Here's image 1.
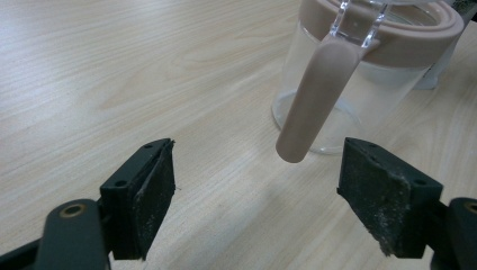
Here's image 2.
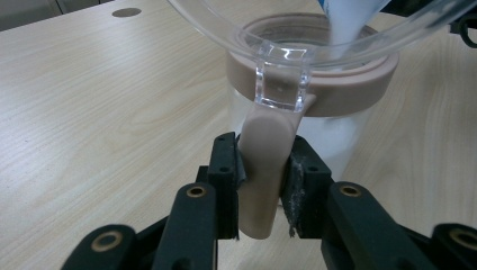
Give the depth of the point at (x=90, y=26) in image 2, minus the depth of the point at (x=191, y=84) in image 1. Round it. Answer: 17 cm
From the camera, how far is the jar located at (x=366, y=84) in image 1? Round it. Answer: 13 cm
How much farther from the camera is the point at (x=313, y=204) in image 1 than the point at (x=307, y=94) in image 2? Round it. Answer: 6 cm
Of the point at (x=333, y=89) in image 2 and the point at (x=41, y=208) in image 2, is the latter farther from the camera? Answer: yes
